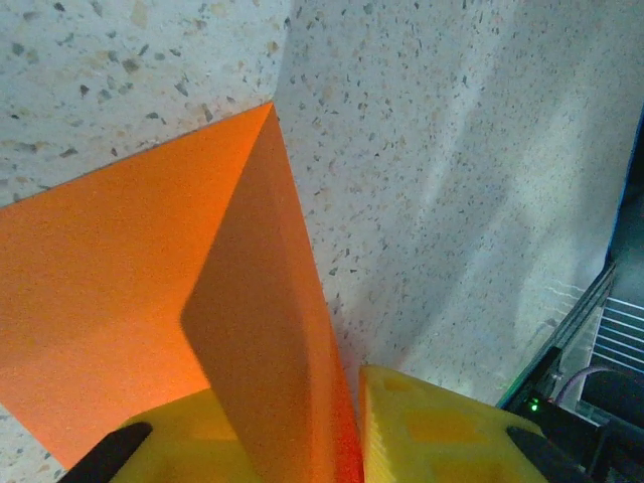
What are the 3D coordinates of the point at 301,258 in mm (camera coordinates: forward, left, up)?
(142, 7, -6)

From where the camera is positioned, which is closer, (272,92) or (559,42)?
(272,92)

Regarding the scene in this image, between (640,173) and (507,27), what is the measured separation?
44.2 cm

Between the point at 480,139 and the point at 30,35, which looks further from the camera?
the point at 480,139

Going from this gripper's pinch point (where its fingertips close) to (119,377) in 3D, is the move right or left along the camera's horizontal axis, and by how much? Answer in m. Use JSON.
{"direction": "left", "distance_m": 0.058}

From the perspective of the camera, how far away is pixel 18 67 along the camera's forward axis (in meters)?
0.077

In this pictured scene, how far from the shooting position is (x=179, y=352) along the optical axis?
11.9 cm

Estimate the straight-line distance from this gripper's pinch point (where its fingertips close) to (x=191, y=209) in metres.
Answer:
0.059

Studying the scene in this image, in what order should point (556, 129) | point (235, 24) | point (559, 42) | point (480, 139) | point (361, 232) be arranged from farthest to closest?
1. point (556, 129)
2. point (559, 42)
3. point (480, 139)
4. point (361, 232)
5. point (235, 24)

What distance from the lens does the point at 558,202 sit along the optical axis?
1.075ft

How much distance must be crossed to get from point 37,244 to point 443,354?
0.228 metres

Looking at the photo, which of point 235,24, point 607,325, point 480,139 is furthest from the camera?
point 607,325

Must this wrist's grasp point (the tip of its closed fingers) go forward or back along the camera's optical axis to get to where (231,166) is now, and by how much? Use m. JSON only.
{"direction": "forward", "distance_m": 0.020}

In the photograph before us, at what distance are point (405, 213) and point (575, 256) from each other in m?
0.328

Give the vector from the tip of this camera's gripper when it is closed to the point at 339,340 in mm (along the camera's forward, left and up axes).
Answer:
(80, -7, -10)

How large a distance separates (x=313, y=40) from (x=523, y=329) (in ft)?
1.092

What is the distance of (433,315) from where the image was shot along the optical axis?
0.742ft

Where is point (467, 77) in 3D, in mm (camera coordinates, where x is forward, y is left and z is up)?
(185, -69, 77)

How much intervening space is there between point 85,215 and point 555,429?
1.420 feet

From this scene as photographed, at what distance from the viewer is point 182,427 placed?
0.063 meters

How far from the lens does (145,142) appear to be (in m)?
0.096

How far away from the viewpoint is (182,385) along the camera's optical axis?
12.3 cm

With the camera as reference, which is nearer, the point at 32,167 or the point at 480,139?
the point at 32,167

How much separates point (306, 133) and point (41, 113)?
73mm

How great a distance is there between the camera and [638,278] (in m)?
0.558

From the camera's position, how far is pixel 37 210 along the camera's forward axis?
0.085m

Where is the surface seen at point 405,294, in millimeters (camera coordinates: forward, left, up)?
(199, -42, -27)
